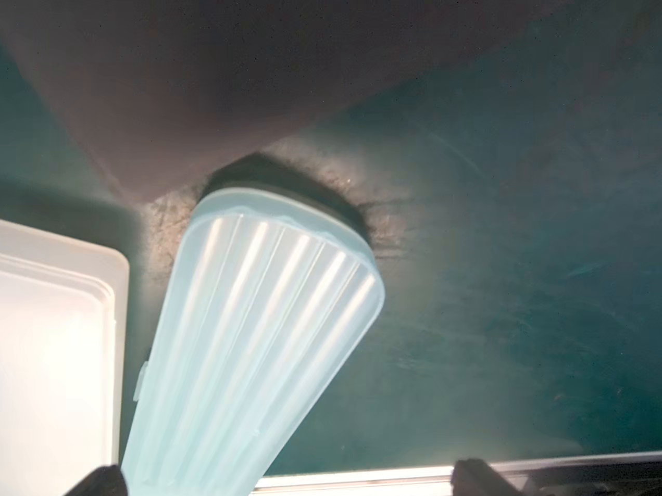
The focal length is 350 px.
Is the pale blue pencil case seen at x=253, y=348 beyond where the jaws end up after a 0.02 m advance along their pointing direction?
yes
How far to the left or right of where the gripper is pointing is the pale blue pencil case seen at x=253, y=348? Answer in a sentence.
The side-to-side move that centers the gripper on the pale blue pencil case seen at x=253, y=348 is 0.012 m to the left.
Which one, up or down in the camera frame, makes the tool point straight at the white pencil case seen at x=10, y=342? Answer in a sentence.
Pointing the TCP at the white pencil case seen at x=10, y=342 means moving it in the image up.
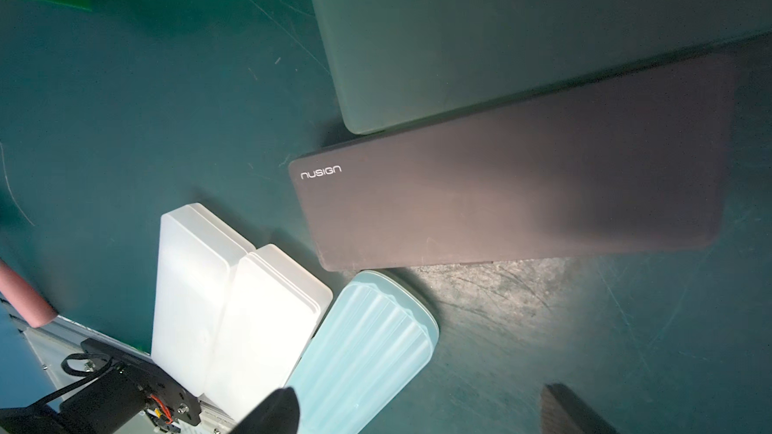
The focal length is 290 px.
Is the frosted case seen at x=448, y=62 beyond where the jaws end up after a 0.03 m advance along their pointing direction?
yes
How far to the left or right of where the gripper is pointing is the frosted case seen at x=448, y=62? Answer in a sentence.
The side-to-side move that centers the gripper on the frosted case seen at x=448, y=62 is 0.014 m to the right.
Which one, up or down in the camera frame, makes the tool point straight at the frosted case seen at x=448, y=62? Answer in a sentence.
Pointing the TCP at the frosted case seen at x=448, y=62 means moving it in the image up.
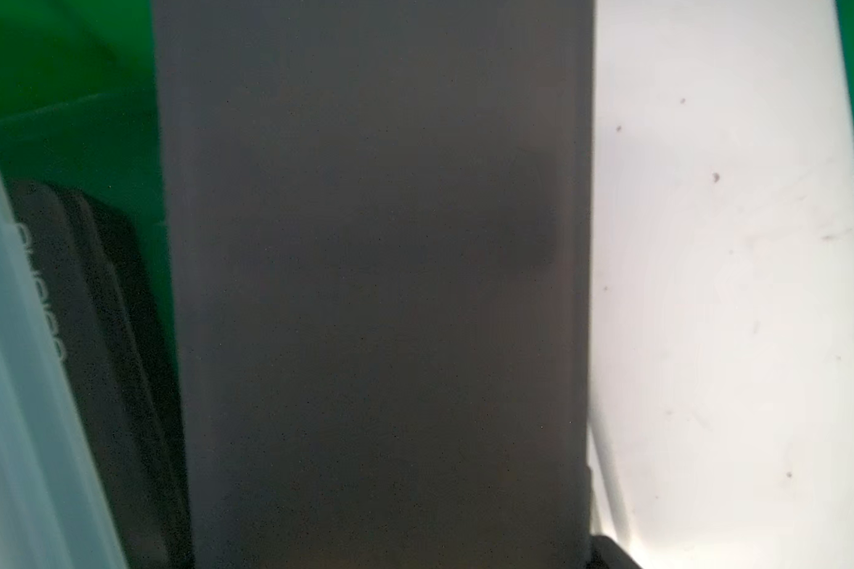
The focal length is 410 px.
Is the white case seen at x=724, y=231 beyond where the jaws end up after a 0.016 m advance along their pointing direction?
yes
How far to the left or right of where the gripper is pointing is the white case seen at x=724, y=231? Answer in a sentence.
The side-to-side move that centers the gripper on the white case seen at x=724, y=231 is 0.081 m to the right.
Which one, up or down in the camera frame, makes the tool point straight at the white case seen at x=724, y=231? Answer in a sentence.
Pointing the TCP at the white case seen at x=724, y=231 means moving it in the image up.
